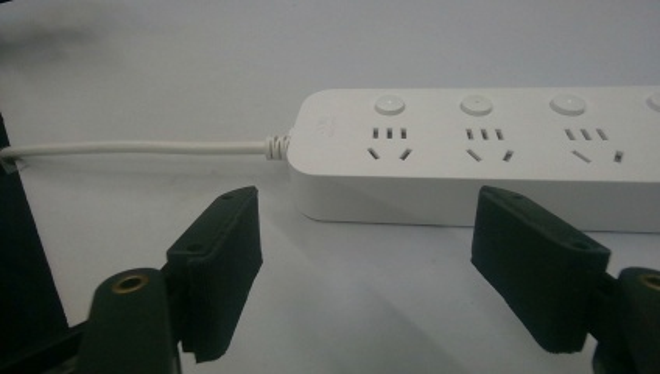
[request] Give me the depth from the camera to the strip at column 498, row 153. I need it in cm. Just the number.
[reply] 14.0
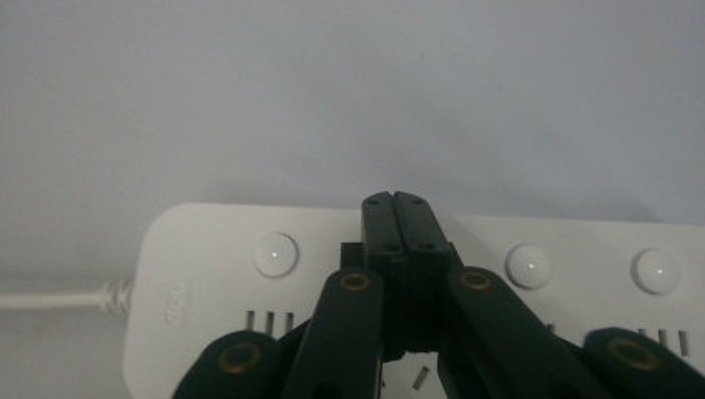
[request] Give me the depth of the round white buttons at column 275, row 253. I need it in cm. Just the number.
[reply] 11.9
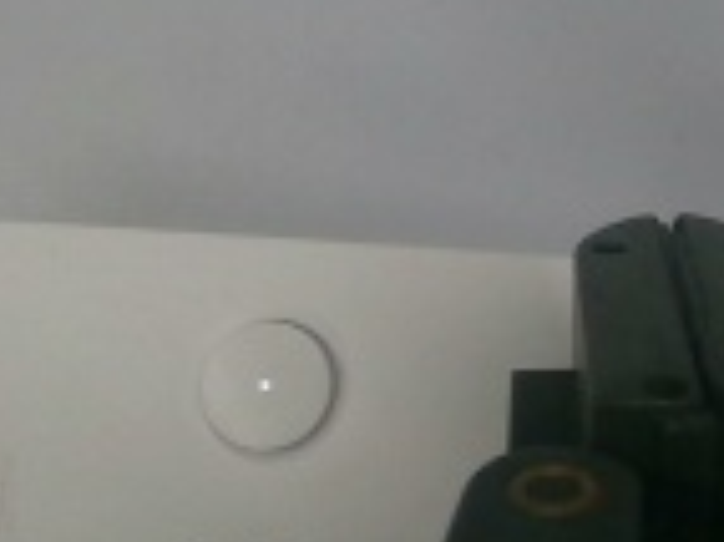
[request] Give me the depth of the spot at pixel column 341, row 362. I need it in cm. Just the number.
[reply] 12.4
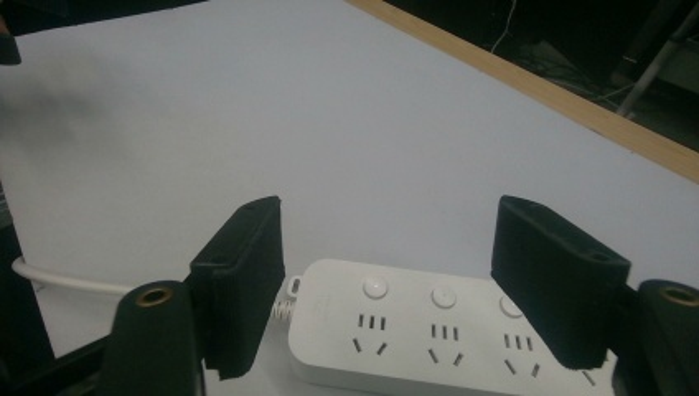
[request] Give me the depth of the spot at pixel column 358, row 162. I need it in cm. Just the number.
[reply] 34.0
